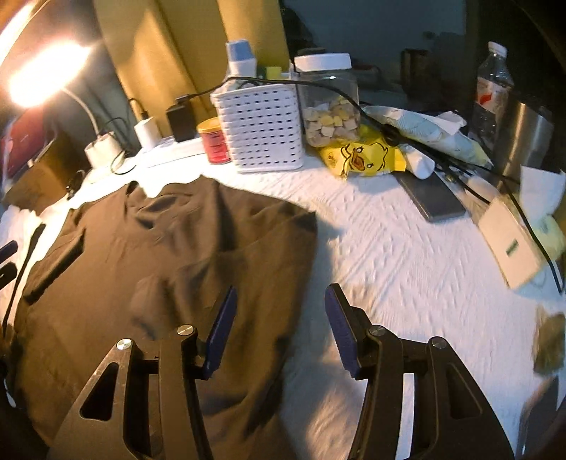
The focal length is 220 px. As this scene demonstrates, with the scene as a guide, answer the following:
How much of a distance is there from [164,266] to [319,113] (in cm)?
23.3

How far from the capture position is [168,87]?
0.926 feet

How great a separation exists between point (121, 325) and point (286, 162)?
0.865 ft

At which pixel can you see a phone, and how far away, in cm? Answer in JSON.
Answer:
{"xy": [432, 198], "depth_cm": 20.0}

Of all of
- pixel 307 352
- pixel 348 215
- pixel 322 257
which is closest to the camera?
pixel 307 352

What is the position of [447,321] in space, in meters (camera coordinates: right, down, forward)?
(0.130, 0.071, 0.123)

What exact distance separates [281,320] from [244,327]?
0.03 meters

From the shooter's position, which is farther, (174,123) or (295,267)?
(174,123)

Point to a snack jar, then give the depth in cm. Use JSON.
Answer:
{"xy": [329, 106], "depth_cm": 21.2}

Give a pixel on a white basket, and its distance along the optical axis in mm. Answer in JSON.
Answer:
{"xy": [262, 127], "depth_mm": 234}

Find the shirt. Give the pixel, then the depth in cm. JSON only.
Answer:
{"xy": [159, 269], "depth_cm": 18.9}

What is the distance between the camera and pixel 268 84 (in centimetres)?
19.6

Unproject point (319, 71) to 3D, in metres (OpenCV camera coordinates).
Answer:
(0.041, -0.168, 0.182)

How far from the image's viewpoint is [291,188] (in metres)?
0.25

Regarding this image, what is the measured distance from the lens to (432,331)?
122mm

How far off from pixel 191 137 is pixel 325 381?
38.8 centimetres

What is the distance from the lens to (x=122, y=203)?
266 mm

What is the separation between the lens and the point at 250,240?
19.5 centimetres

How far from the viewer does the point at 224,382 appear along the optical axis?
4.67 inches

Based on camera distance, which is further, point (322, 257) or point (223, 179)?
point (223, 179)

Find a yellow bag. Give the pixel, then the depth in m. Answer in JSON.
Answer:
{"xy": [361, 159], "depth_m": 0.223}

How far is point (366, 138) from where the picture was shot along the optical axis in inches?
8.99
